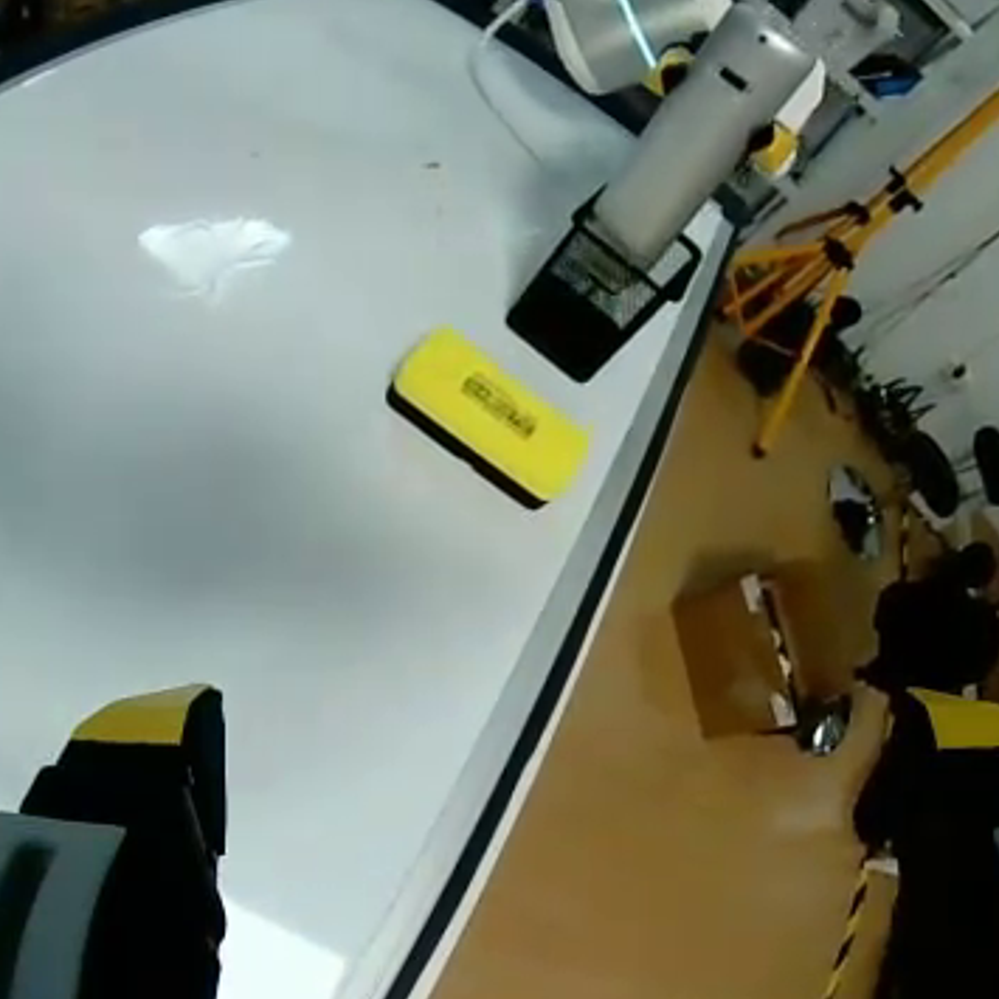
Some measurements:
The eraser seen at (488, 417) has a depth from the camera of 314mm.
